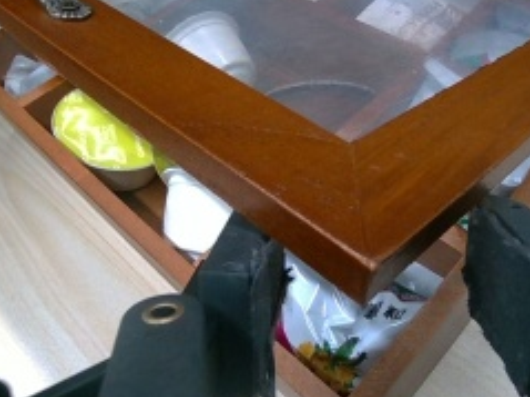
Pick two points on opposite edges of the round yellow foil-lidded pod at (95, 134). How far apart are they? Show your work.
Physical size ≈ 5.1 cm
Endpoints: (60, 101), (147, 183)
Apparent size = √((147 - 60)² + (183 - 101)²) = 120 px
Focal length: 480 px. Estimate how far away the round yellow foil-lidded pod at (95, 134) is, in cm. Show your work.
Depth = focal length × physical size / apparent size = 480 × 5.1 / 120 = 20.4 cm
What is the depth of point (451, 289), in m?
0.13
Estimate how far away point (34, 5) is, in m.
0.14
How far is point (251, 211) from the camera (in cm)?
8.2
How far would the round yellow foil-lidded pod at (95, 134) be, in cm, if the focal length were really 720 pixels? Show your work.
Depth = focal length × physical size / apparent size = 720 × 5.1 / 120 = 30.6 cm
